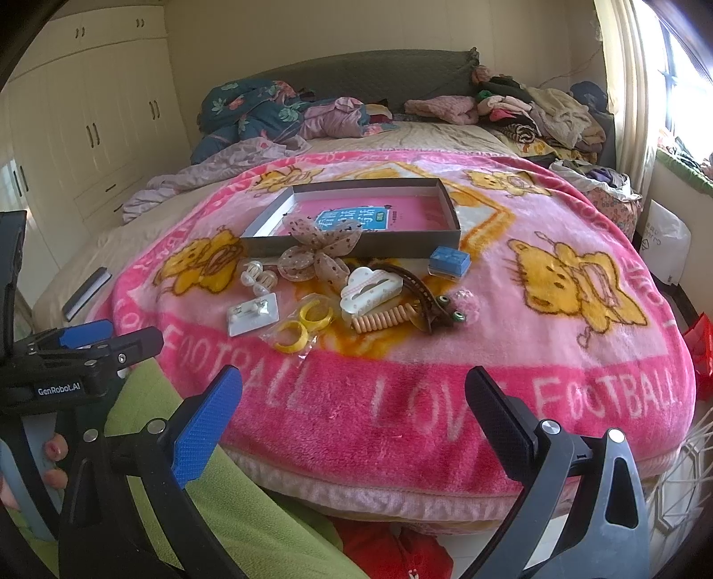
**What's the straight distance from the shallow box at (x=357, y=243) over to the pink blanket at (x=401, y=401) (mm)?**
about 202 mm

**I'm wondering how far the pearl clips at (x=259, y=274) is from the small blue case at (x=448, y=261). Report lengths in mm.**
about 224 mm

**Check whether the width of the small blue case is under 90 mm.**
yes

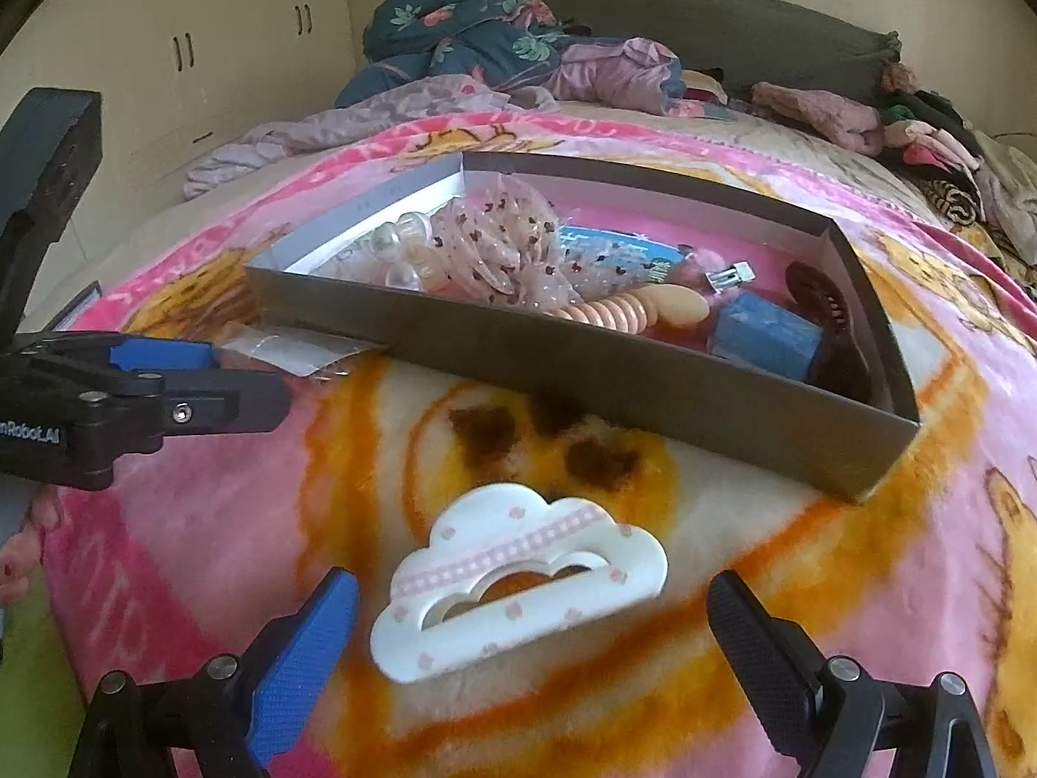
**What's the straight distance from the shallow grey box at (x=610, y=368) over to the blue block at (x=762, y=332) (mm)?**
about 67 mm

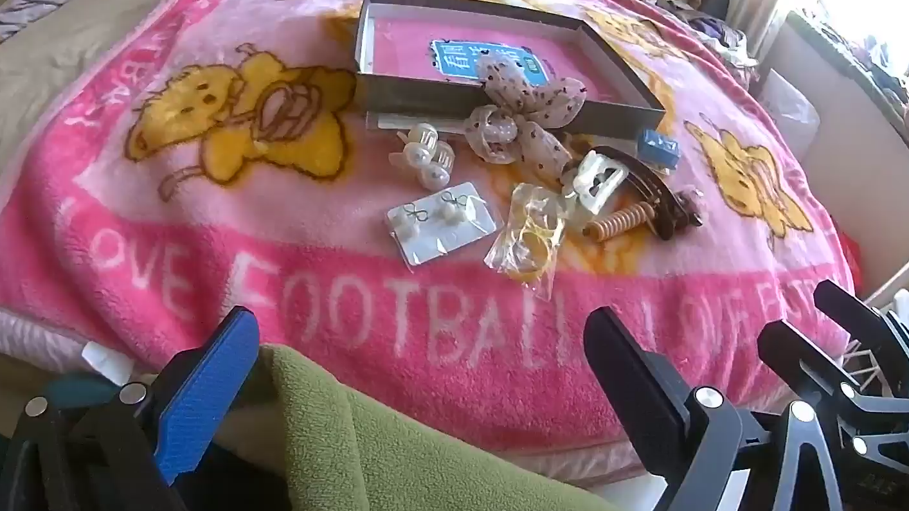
**What's the straight distance from the small blue box at (x=658, y=148) over to the shallow grey box at (x=442, y=94) (mm)?**
about 208 mm

